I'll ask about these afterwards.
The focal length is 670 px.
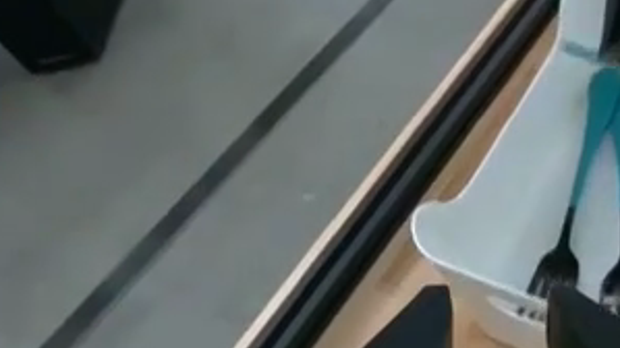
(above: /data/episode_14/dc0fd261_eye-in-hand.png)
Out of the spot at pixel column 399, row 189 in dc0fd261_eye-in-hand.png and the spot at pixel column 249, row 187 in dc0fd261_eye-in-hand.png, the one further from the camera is the spot at pixel column 249, row 187 in dc0fd261_eye-in-hand.png.
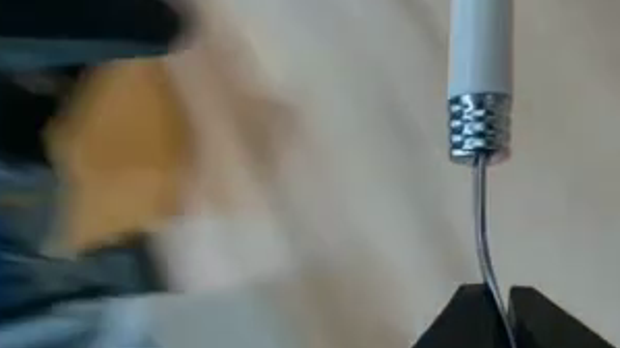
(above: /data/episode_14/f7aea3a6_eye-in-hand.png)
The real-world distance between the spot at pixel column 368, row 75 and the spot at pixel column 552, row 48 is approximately 11 cm.
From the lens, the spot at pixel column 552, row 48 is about 22 cm away.
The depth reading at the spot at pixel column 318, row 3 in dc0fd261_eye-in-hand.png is 209 cm.
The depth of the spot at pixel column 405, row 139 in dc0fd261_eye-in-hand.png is 40 cm.
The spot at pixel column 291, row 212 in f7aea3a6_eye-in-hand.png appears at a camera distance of 39 cm.
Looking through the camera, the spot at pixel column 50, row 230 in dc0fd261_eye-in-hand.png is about 190 cm away.
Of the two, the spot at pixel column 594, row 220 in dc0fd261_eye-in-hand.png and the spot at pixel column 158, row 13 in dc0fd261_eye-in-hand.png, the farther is the spot at pixel column 158, row 13 in dc0fd261_eye-in-hand.png.
